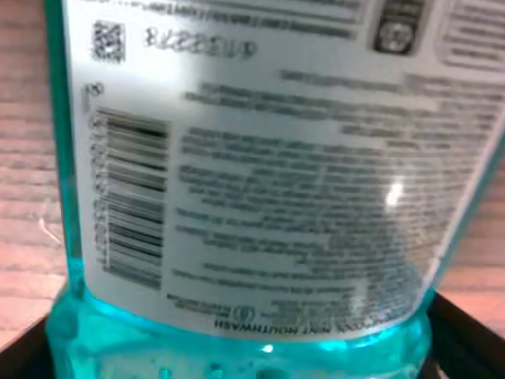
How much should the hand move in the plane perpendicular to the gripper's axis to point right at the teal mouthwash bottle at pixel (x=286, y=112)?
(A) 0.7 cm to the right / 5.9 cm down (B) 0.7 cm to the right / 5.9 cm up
B
